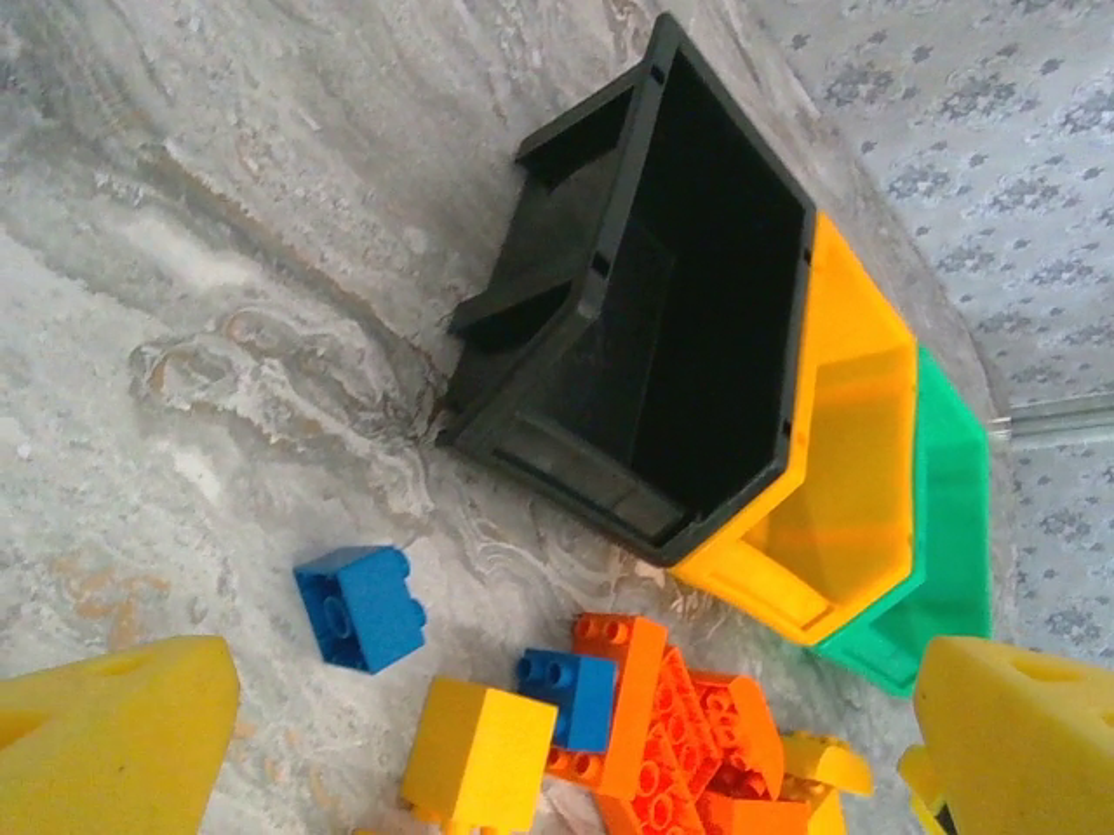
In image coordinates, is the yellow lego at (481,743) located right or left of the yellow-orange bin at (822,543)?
left
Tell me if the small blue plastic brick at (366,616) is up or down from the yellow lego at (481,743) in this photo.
up
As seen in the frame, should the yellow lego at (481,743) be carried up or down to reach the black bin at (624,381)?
up
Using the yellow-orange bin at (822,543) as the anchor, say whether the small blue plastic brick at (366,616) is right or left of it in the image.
left
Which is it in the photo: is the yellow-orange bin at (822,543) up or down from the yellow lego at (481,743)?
up
